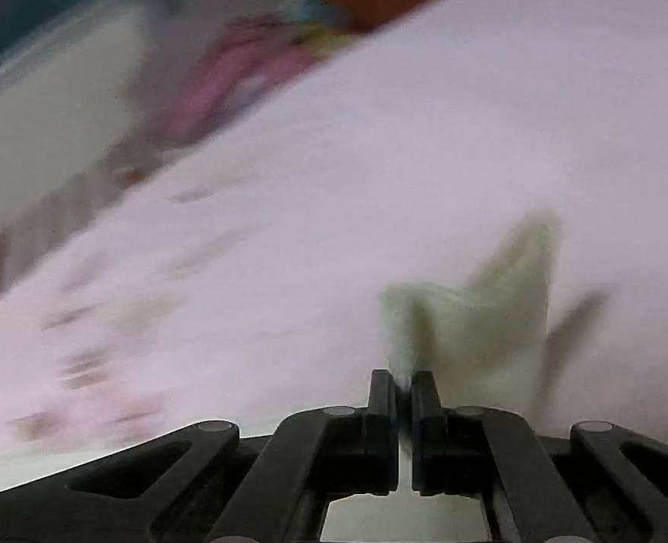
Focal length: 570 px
How far into the scene is pixel x=468, y=198, counting from the camera? A rough figure will do.
Answer:
329 mm
I'd like the distance from the camera to pixel x=328, y=208. A rough figure will do.
Answer:
386 mm
Which one's nearer, pixel x=0, y=212 or pixel x=570, y=35?
Answer:
pixel x=570, y=35
depth from camera for pixel x=412, y=73
A rough figure will do.
Answer:
497 mm
If I'm looking through this camera, how far away is pixel x=165, y=157? A rough figure will do.
Answer:
1322 mm
What distance separates pixel x=328, y=208 from pixel x=412, y=73? A rough figure will do.
Answer:
193 mm
For this image, determine the depth of pixel x=66, y=493. A rough figure will do.
Answer:
68 mm
Can you estimate how far pixel x=165, y=157 is from pixel x=0, y=212? A rough figure will do.
Answer:
886 mm
